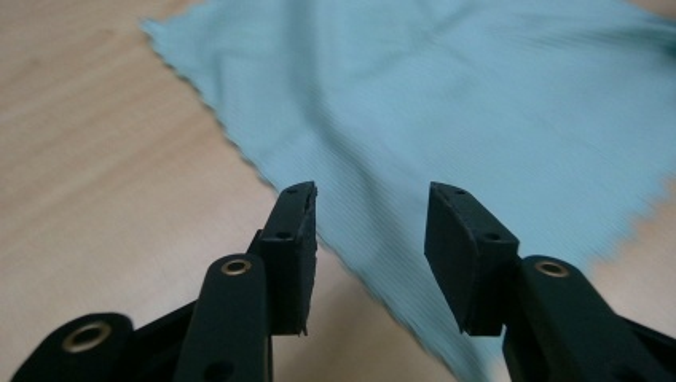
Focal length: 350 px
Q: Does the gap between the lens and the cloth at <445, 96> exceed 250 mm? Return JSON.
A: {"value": false}
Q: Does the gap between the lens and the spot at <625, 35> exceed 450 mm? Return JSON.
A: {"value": false}
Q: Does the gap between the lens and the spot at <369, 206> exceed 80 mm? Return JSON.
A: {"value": true}
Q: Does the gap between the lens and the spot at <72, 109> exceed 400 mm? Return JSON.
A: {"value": false}
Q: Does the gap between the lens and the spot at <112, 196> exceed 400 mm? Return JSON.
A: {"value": false}
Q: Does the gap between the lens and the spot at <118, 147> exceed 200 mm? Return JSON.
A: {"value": false}
